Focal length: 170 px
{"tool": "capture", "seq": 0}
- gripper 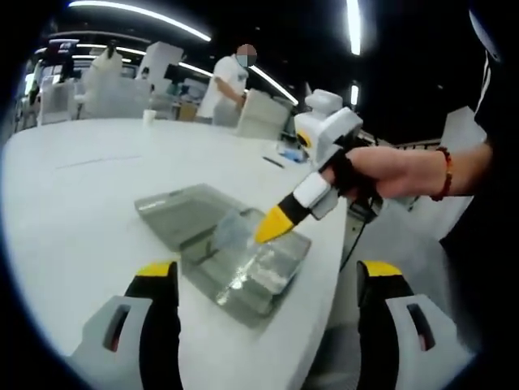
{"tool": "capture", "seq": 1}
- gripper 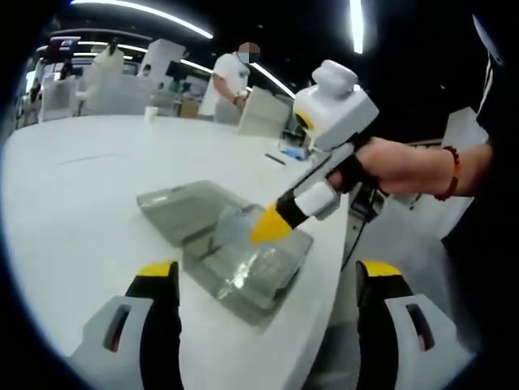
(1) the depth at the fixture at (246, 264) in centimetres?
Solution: 22.6 cm
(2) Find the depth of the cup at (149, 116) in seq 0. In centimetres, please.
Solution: 66.7 cm
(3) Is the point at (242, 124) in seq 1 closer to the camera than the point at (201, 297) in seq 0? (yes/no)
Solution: no
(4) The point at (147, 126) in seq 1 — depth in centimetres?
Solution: 61.7 cm
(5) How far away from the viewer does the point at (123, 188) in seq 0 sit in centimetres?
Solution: 25.2 cm
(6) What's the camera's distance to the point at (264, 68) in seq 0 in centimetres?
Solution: 424.5 cm
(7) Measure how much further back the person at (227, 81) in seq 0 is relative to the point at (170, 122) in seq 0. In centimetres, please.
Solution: 37.8 cm
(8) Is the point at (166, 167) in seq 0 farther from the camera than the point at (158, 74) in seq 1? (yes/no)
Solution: no
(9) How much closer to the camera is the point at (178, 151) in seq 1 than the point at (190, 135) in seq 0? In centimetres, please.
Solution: 27.4 cm
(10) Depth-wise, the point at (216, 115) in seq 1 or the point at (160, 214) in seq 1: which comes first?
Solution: the point at (160, 214) in seq 1
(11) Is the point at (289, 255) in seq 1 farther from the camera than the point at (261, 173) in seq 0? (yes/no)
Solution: no
